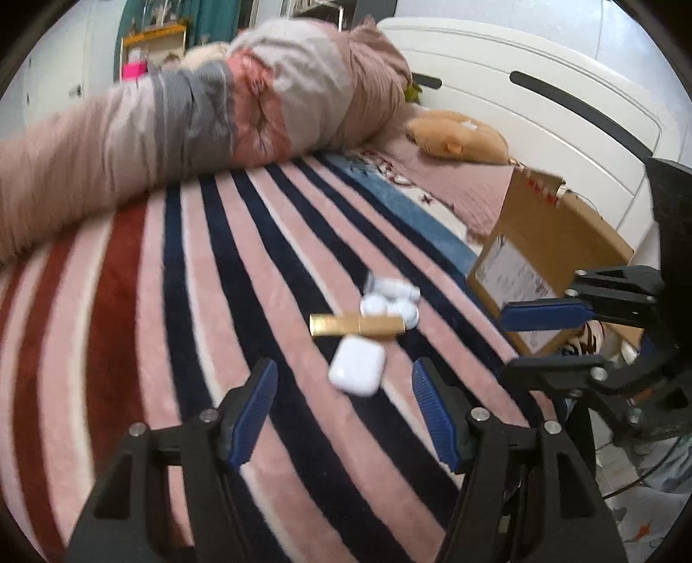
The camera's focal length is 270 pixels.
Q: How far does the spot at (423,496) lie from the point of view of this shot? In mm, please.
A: around 155 mm
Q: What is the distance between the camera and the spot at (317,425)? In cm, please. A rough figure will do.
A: around 19 cm
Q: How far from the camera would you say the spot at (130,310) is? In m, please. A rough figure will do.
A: around 0.22 m
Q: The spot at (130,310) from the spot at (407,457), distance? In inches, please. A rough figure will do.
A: around 12 in
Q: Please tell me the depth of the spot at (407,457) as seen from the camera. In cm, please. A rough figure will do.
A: around 18 cm
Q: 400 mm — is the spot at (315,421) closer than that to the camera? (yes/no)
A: yes
